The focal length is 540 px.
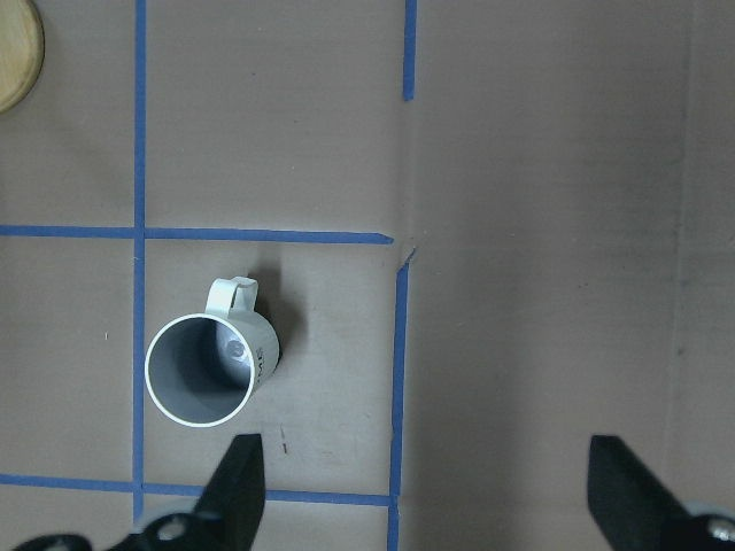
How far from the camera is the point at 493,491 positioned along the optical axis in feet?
1.553

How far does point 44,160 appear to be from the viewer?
1.548 ft

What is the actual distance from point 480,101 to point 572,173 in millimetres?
99

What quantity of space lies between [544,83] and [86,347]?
46.2 centimetres

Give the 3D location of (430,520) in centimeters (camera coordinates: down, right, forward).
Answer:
(21.9, 4.7, 47.7)

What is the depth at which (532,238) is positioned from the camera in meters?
0.459

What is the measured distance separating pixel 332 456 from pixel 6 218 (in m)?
0.360

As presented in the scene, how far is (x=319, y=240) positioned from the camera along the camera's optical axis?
46.6 cm

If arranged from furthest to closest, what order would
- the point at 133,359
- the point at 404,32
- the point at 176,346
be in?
the point at 133,359 > the point at 404,32 > the point at 176,346

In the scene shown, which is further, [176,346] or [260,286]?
[260,286]

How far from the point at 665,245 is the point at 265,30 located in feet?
1.263

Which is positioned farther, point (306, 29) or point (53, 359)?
point (53, 359)

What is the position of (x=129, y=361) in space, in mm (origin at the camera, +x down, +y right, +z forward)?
(77, -223, 481)

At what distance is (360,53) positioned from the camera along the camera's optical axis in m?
0.454

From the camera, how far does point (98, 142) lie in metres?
0.469

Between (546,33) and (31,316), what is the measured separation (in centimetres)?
51.2

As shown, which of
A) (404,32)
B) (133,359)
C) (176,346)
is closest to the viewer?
(176,346)

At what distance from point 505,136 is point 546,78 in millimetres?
58

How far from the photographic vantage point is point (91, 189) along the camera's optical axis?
0.472 m

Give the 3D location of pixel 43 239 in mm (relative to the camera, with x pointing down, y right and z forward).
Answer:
(-32, -298, 477)

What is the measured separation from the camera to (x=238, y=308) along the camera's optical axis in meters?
0.430

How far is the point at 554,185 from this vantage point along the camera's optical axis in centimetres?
45.5

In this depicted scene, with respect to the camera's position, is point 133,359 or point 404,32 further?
point 133,359
